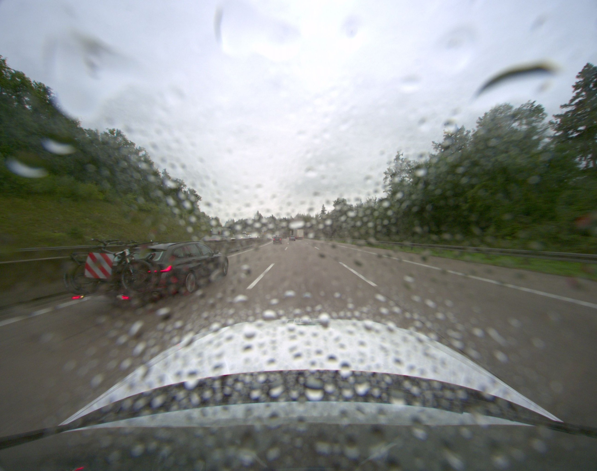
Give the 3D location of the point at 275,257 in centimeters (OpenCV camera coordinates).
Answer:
(-189, 165, 1569)

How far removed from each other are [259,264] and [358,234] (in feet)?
135

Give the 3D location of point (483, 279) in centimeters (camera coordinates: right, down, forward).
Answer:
(591, 146, 730)

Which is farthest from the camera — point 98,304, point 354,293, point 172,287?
point 354,293

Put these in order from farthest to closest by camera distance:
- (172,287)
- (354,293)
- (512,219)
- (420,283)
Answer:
(512,219)
(420,283)
(354,293)
(172,287)

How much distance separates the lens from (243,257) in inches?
640

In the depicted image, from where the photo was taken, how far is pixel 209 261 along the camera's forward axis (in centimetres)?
731

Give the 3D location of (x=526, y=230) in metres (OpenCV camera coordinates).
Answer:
(13.61, -0.20, 13.57)

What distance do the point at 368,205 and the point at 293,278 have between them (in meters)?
47.3

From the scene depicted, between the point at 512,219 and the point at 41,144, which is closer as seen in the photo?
the point at 41,144

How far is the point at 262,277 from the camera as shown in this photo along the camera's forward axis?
8.22 metres

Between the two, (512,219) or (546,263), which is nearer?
(546,263)

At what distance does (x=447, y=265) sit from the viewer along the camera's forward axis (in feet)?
35.4

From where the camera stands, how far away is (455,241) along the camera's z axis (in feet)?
63.1

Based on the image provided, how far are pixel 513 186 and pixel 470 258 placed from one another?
7820 millimetres

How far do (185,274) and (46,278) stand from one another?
2.70 m

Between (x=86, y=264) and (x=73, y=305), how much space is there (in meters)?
0.59

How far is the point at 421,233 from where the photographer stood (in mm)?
26676

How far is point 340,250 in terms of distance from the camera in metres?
22.5

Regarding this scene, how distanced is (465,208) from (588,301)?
1554cm

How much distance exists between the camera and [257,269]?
1024cm

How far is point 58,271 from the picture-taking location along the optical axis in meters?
3.19

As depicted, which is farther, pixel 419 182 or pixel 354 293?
pixel 419 182
